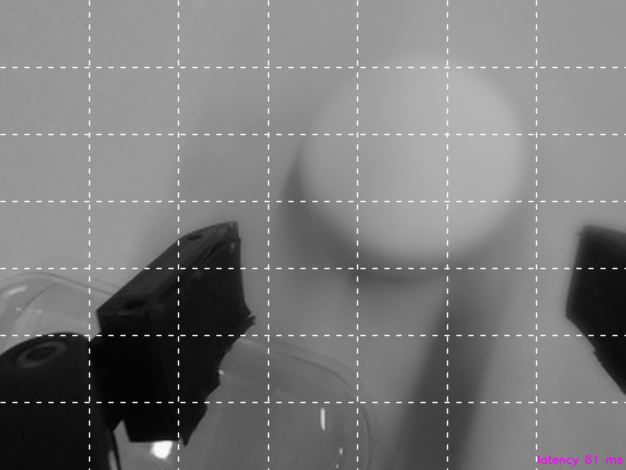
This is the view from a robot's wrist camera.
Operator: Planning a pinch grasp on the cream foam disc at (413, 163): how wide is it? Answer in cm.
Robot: roughly 6.3 cm
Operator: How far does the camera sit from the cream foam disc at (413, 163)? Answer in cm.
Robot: roughly 11.4 cm
